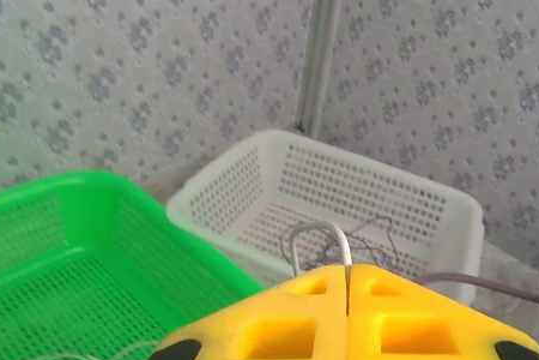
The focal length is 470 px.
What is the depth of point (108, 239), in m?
0.575
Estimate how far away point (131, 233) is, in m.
0.551
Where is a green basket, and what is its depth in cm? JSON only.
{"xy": [72, 262], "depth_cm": 55.8}
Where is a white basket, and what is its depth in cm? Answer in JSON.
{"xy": [279, 180], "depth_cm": 73.7}
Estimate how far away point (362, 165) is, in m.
0.696
